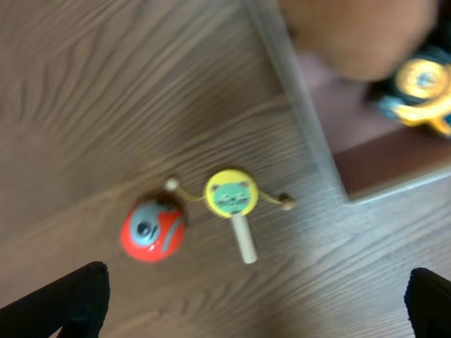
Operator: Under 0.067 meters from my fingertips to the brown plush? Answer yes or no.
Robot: no
